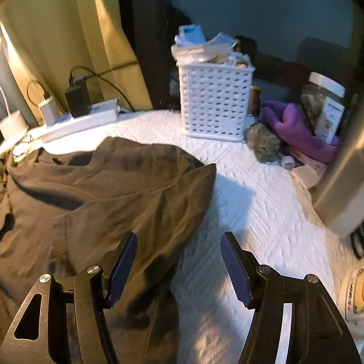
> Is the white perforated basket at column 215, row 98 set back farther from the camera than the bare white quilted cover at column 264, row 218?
Yes
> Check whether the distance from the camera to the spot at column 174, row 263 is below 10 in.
Yes
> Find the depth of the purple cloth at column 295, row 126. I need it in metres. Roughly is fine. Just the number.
0.19
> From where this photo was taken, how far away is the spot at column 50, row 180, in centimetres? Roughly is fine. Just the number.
19
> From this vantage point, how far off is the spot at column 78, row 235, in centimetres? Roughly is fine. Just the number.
15
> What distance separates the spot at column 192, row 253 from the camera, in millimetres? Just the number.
145
